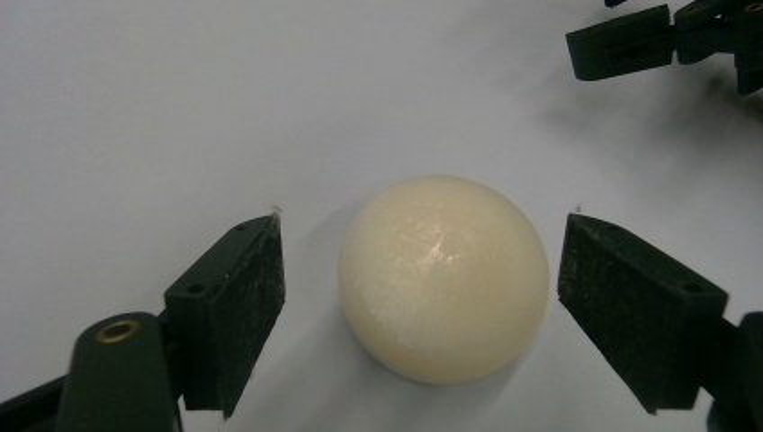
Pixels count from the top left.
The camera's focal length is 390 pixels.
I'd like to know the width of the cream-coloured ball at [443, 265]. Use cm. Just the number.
6.3
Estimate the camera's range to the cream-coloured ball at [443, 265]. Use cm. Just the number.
11.5
